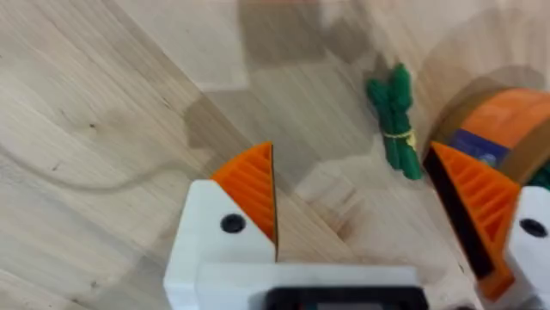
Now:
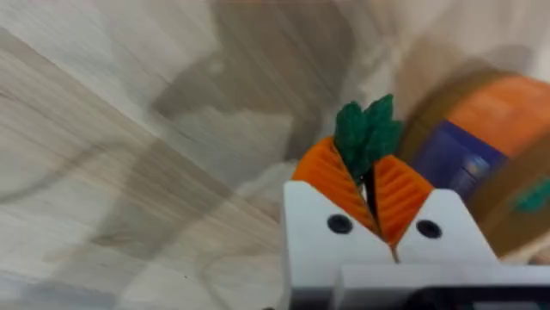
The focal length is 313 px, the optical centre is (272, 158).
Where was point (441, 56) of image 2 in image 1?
[453, 74]
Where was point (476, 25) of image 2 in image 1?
[479, 51]
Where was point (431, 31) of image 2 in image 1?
[441, 56]
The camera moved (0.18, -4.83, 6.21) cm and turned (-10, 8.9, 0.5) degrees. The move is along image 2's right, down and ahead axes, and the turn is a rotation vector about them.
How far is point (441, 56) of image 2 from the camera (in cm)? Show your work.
Same point in image 1: (453, 74)
Lens distortion: small
Without the rotation = (453, 74) rotated by (10, -8.9, -0.5) degrees = (401, 19)
Disparity in x = 401 - 441 = -40 px
Pixels from centre = 401 - 272 = 129 px
Depth = (focal length × move right - pixels from centre × move ahead) / disparity = (313 × 0.18 - 129 × 6.21) / (-40) = (56.34 - 801.09) / (-40) = -744.75 / (-40) = 18.6 cm
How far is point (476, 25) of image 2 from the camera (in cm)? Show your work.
Same point in image 1: (479, 51)
Lens distortion: small
Without the rotation = (479, 51) rotated by (10, -8.9, -0.5) degrees = (426, -3)
Disparity in x = 426 - 476 = -50 px
Pixels from centre = 426 - 272 = 154 px
Depth = (focal length × move right - pixels from centre × move ahead) / disparity = (313 × 0.18 - 154 × 6.21) / (-50) = (56.34 - 956.34) / (-50) = -900 / (-50) = 18.0 cm
